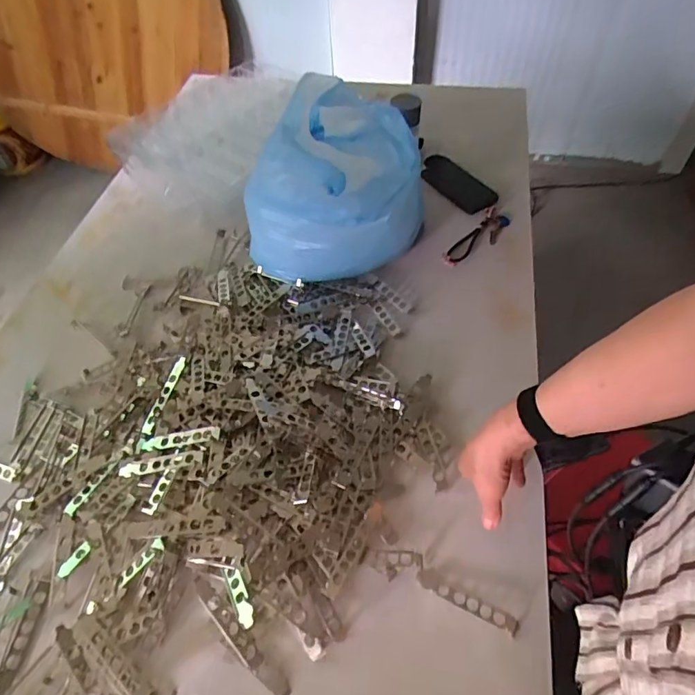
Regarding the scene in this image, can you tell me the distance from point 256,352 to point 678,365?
534 millimetres

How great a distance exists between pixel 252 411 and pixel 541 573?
0.41 metres

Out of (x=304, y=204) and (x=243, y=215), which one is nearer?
(x=304, y=204)

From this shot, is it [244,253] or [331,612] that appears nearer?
[331,612]

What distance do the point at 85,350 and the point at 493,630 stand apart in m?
0.69

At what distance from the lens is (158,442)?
0.67 metres

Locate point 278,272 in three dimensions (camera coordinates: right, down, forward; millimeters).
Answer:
(-113, -124, 817)

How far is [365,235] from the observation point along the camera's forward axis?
29.32 inches

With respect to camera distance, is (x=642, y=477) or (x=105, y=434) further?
(x=105, y=434)

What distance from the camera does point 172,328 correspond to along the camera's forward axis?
32.20 inches

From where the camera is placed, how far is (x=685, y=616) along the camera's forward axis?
22.9 cm

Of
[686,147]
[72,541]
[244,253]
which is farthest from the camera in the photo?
[686,147]

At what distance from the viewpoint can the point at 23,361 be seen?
30.80 inches

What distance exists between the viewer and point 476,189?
0.95 m

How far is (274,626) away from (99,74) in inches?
79.81

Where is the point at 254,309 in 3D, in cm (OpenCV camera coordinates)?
(-15.2, -6.1, 80.6)

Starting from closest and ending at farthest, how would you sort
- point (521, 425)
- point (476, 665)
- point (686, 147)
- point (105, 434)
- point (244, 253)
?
point (521, 425) < point (476, 665) < point (105, 434) < point (244, 253) < point (686, 147)

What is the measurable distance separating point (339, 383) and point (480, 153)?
69.6cm

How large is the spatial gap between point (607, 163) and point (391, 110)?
1477 millimetres

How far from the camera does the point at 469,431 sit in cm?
70.3

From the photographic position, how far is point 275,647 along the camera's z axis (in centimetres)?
55.8

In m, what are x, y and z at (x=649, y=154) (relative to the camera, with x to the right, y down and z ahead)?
(1.115, -0.711, 1.838)

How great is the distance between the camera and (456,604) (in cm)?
57.2
